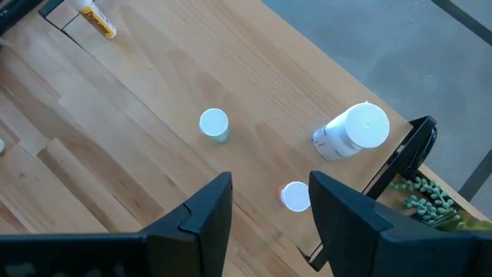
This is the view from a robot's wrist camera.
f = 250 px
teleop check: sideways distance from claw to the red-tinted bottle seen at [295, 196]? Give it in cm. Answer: 2.8 cm right
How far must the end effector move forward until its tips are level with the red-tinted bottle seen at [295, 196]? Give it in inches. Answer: around 3.7 in
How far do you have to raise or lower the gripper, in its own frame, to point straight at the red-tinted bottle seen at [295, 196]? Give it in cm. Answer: 7.0 cm down
